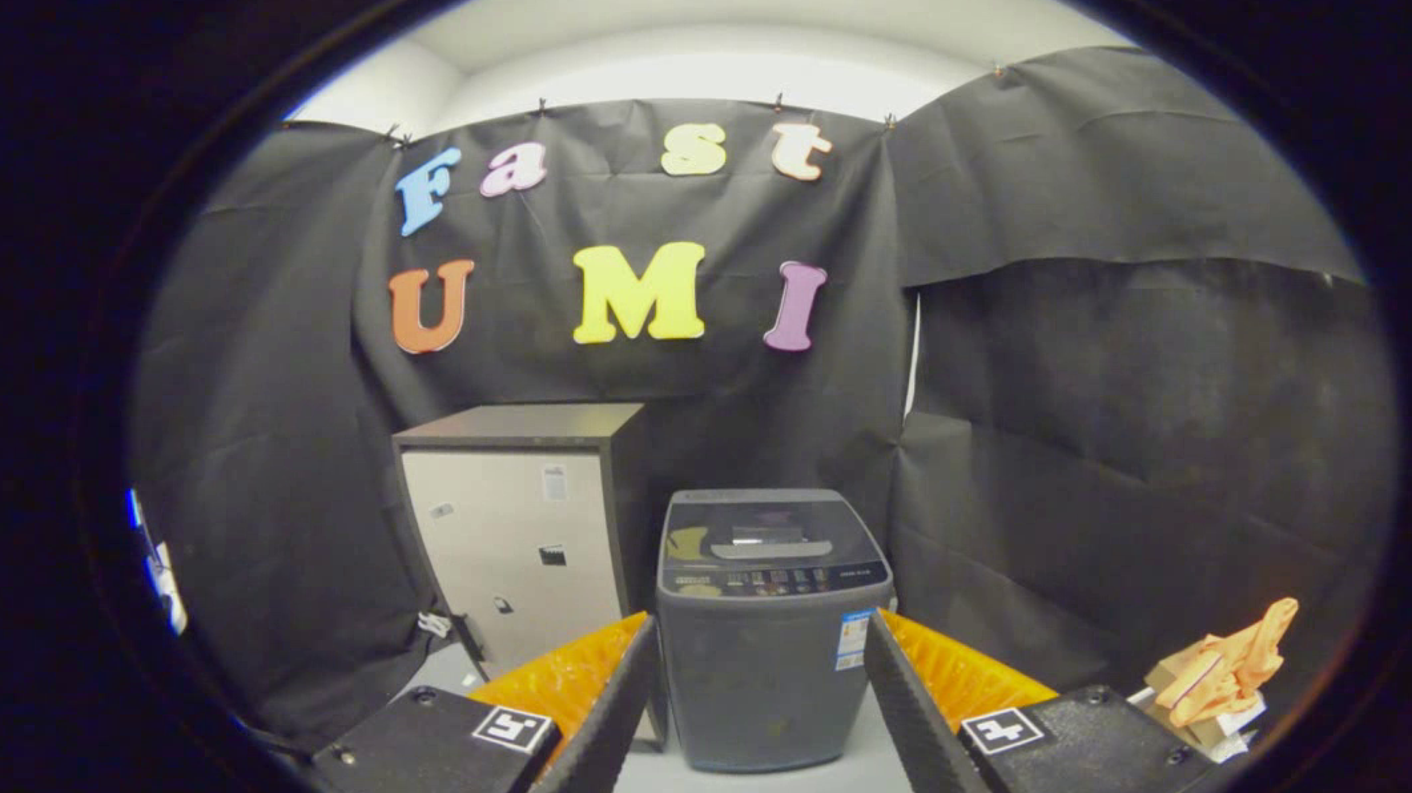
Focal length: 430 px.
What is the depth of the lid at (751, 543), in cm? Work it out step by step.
Physical size ≈ 40.0 cm
Endpoints: (663, 543), (873, 543)
Apparent size = 873 - 663 = 210 px
Depth = focal length · physical size / apparent size = 430 · 40.0 / 210 = 81.9 cm
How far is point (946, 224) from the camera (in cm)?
86.2
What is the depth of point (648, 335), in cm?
109.3
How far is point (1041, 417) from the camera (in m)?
0.83
